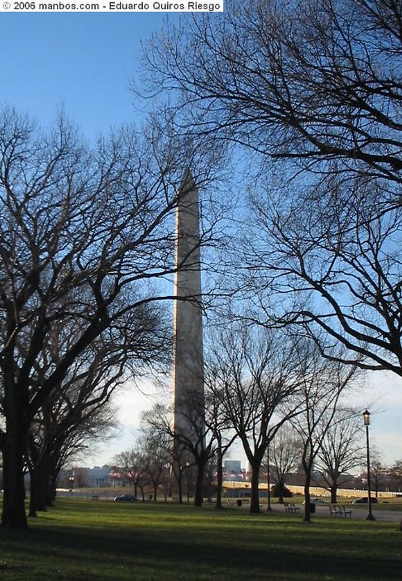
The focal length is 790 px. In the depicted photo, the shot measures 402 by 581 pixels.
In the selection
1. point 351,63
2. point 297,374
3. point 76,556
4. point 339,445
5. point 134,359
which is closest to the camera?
point 351,63

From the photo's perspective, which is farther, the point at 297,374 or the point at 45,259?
the point at 297,374

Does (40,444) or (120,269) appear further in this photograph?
(40,444)

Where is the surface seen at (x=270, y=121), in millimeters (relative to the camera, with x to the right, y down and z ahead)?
(958, -2326, 10844)

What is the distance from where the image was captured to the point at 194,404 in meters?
50.8

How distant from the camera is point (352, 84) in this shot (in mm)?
10523

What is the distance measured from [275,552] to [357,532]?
8597mm

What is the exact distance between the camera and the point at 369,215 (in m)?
11.9

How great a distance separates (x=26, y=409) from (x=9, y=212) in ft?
19.0

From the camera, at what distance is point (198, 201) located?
1966 centimetres

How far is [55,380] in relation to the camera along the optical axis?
2162 centimetres

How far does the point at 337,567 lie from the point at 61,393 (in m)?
21.0

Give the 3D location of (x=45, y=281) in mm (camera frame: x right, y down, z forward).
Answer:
(-4329, -245, 21953)

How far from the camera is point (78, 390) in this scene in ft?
117

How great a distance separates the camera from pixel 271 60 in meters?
10.5

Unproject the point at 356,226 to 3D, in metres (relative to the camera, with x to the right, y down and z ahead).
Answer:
(2.33, -0.96, 11.76)

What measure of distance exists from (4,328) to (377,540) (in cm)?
1103

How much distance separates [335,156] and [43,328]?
1198 centimetres

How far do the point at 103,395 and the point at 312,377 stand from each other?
9195 mm

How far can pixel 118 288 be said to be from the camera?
20.9 metres

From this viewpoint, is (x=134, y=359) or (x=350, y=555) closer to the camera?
(x=350, y=555)

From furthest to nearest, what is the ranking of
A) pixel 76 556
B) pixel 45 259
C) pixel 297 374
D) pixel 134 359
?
pixel 297 374, pixel 134 359, pixel 45 259, pixel 76 556

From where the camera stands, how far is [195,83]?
11086 millimetres
